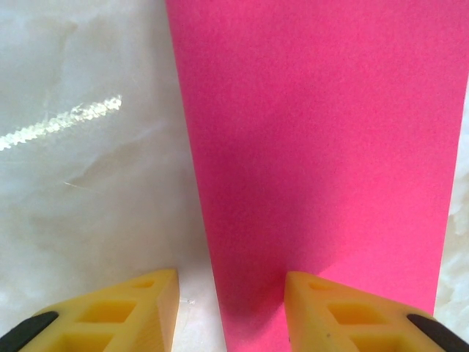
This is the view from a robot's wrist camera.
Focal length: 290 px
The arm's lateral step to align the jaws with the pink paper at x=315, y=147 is 2.4 cm to the right.
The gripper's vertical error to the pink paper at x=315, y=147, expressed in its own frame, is 4.3 cm up.
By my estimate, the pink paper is 8.5 cm from the camera.
